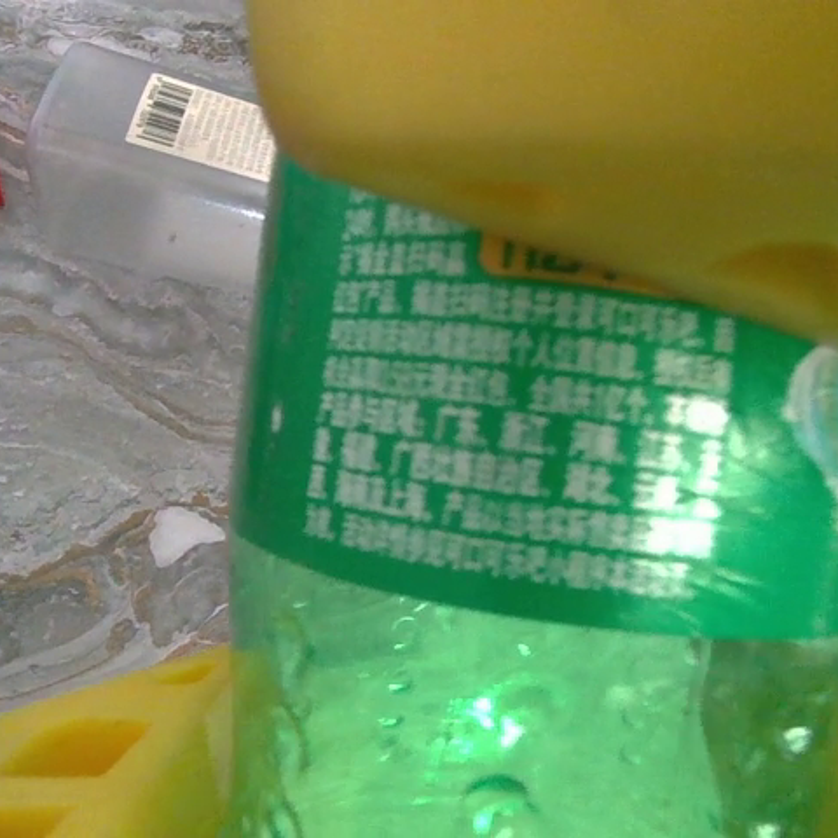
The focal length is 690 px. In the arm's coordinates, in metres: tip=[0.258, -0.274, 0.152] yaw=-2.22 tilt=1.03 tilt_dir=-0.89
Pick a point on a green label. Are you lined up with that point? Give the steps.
Green label: at (571, 454)
Going straight down, the gripper lands at: (484, 677)
Error right in the image ≈ -0.012 m, after correcting for the viewing angle (in raw pixels, the point is right of the landing spot)
Error up in the image ≈ 0.007 m
Image right, in the arm's axes = (cos(yaw), sin(yaw)) = (cos(-2.22), sin(-2.22)) = (-0.605, -0.797)
Image up, in the arm's axes = (-sin(yaw), cos(yaw)) = (0.797, -0.605)
Move = error right × image right + error up × image up = -0.012 × (-0.605, -0.797) + 0.007 × (0.797, -0.605) = (0.013, 0.005) m
New position = tip + move = (0.258, -0.274) + (0.013, 0.005) = (0.271, -0.269) m
Length of the move = √(0.013² + 0.005²) = 0.014 m
Lined up (within 0.02 m)? 0.014 < 0.02, so yes
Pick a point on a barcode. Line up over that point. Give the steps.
Barcode: at (166, 114)
Going straight down, the gripper lands at: (484, 677)
Error right in the image ≈ -0.080 m
Error up in the image ≈ 0.174 m
Image right, in the arm's axes = (cos(yaw), sin(yaw)) = (cos(-2.22), sin(-2.22)) = (-0.605, -0.797)
Image up, in the arm's axes = (-sin(yaw), cos(yaw)) = (0.797, -0.605)
Move = error right × image right + error up × image up = -0.080 × (-0.605, -0.797) + 0.174 × (0.797, -0.605) = (0.187, -0.042) m
New position = tip + move = (0.258, -0.274) + (0.187, -0.042) = (0.445, -0.316) m
Length of the move = √(0.187² + (-0.042)²) = 0.192 m
Lined up before the move (within 0.02 m)? 0.192 ≥ 0.02, so no
